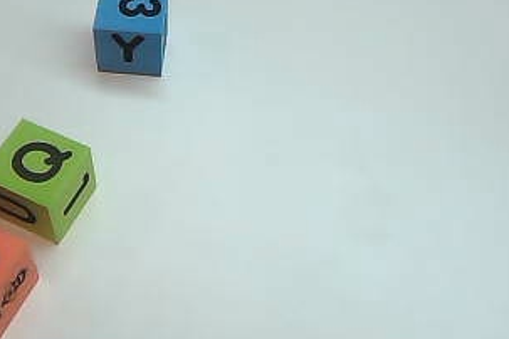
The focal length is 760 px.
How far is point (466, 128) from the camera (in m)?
0.572
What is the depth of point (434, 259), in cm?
50.8
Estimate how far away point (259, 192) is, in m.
0.532
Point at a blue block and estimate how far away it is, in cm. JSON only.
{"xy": [133, 7], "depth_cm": 56.3}
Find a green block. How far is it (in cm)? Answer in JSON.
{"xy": [39, 180], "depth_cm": 47.3}
